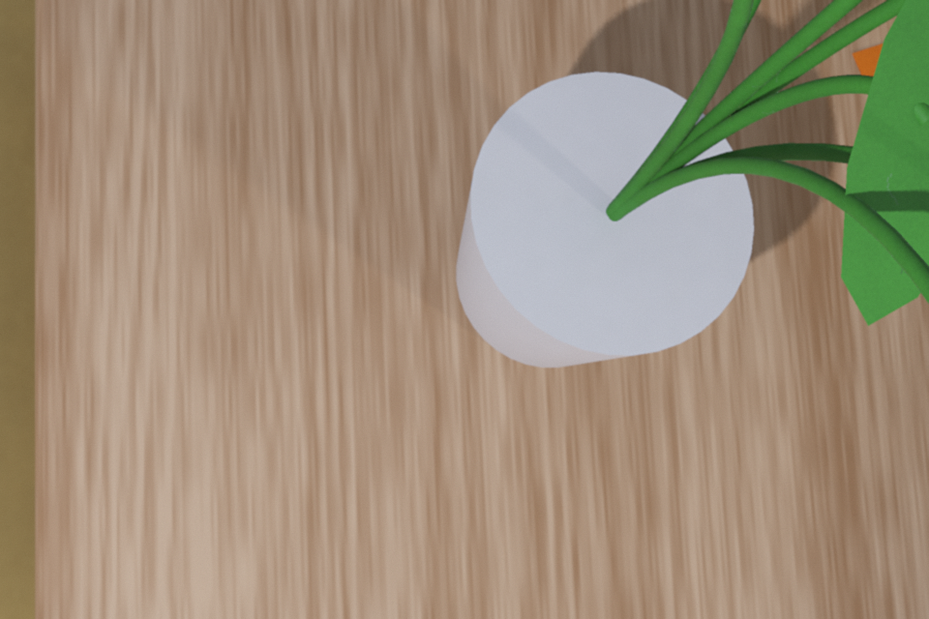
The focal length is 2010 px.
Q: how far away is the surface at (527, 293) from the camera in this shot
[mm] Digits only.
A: 539
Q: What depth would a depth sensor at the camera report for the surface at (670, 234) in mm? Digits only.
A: 553
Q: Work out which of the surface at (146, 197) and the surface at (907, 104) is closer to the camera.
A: surface at (907, 104)
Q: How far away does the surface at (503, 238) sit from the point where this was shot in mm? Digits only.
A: 542
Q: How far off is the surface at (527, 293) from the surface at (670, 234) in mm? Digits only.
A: 45
